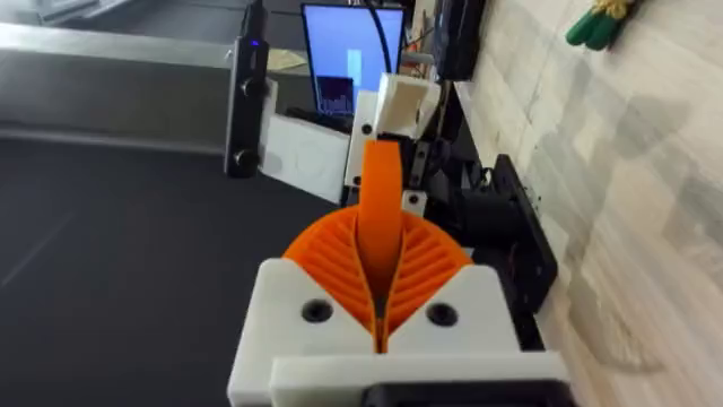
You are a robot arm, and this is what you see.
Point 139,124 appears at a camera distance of 3.520 meters.
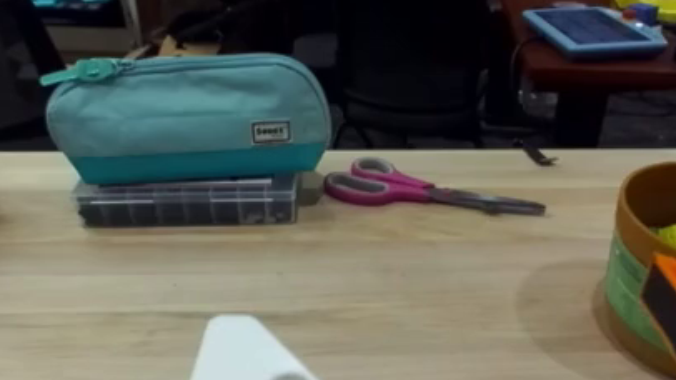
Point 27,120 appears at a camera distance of 1.246 meters.
